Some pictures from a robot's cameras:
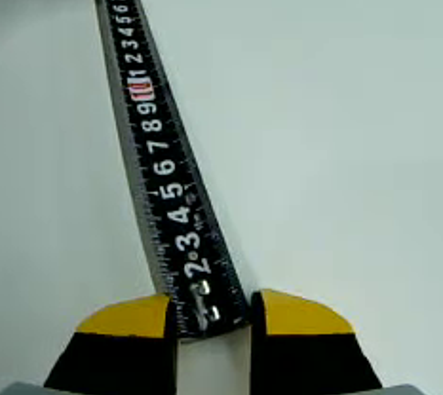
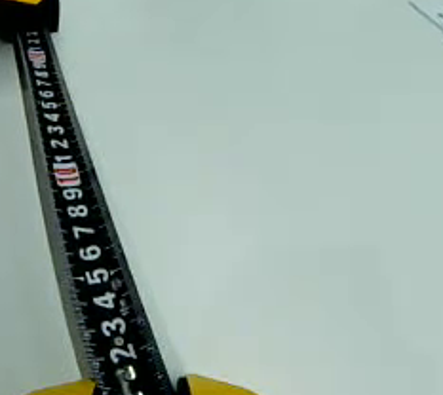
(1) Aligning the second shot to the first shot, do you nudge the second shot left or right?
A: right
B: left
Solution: A
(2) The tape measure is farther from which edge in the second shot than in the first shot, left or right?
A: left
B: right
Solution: B
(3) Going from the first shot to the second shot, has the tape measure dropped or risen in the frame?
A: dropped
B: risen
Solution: A
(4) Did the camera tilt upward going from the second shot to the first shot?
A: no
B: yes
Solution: A
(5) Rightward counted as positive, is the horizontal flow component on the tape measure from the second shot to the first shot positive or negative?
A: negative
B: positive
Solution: B
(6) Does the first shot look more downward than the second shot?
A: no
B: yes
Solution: B
